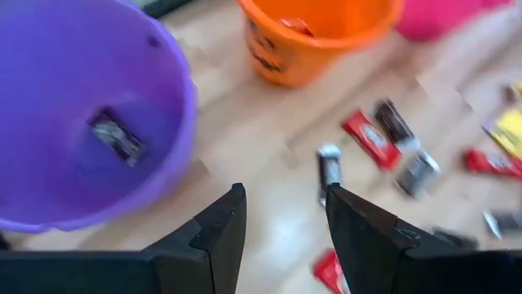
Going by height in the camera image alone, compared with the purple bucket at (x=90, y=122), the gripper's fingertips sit lower.
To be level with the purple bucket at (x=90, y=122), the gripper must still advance 18.8 cm.
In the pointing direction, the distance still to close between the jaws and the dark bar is 18.1 cm.
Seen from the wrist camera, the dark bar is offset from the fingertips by 17.1 cm to the left.
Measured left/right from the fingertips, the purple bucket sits 20.4 cm to the left.
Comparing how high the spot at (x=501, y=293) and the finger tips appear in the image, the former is lower.
